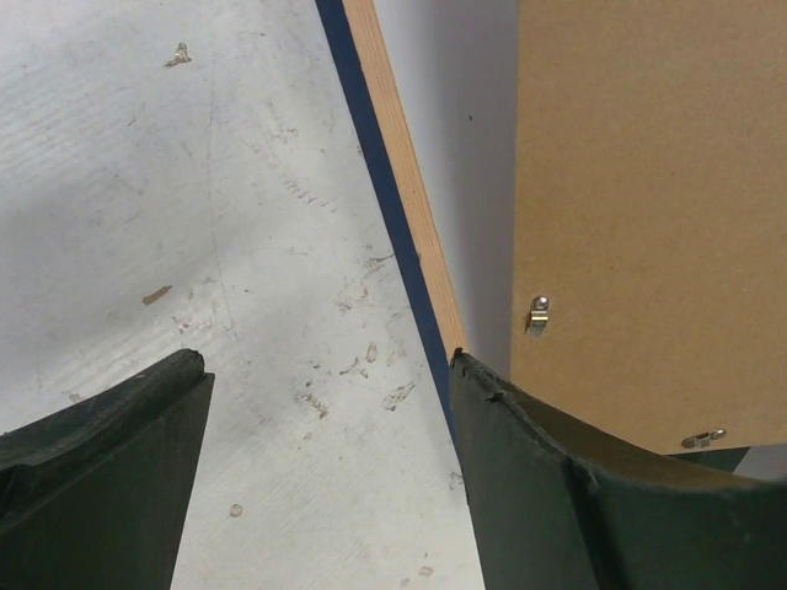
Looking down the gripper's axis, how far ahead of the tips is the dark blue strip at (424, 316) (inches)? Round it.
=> Approx. 4 in.
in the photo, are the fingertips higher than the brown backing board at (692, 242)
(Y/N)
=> N.
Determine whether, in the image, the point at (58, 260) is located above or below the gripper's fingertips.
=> The point at (58, 260) appears above the gripper's fingertips in the image.
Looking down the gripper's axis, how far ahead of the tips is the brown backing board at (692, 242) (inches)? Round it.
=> Approx. 4 in.
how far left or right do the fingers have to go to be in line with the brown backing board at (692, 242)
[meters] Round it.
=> Estimate: 0.16 m right.
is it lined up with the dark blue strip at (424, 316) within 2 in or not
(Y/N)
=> N.
